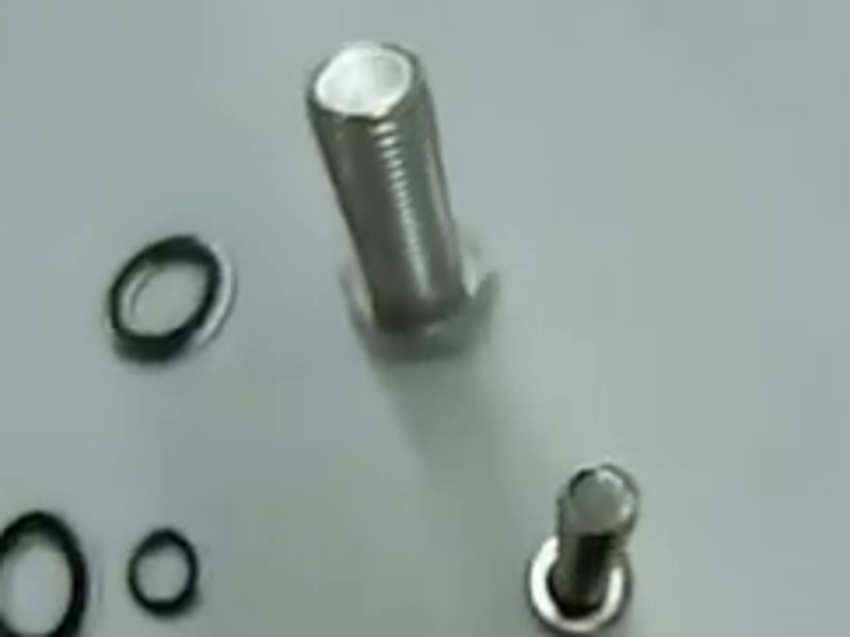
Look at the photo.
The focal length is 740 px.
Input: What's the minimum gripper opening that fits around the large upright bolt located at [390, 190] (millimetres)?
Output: About 18 mm, judging by the image.
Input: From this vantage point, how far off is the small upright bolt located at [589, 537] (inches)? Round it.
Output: Depth: 4 in.
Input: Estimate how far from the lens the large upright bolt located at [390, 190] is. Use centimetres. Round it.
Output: 12 cm or so.
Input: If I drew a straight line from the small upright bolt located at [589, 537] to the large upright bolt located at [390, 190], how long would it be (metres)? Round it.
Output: Estimated: 0.06 m.
